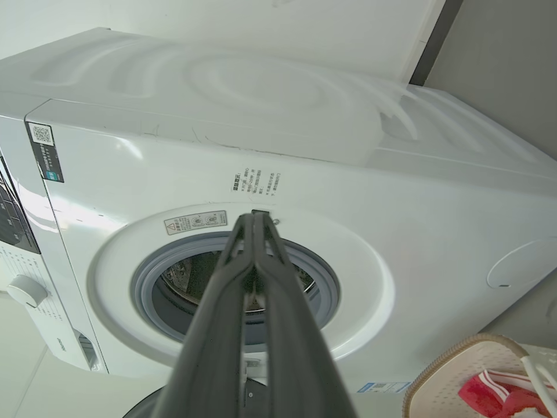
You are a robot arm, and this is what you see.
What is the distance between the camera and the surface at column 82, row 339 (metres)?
approximately 0.508 m
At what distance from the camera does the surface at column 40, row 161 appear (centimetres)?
approximately 27.0 cm
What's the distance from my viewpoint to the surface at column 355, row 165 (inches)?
approximately 12.2 in
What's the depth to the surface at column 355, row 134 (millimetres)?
approximately 385 mm
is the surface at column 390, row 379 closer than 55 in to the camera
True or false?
true
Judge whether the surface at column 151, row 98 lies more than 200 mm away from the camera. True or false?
true
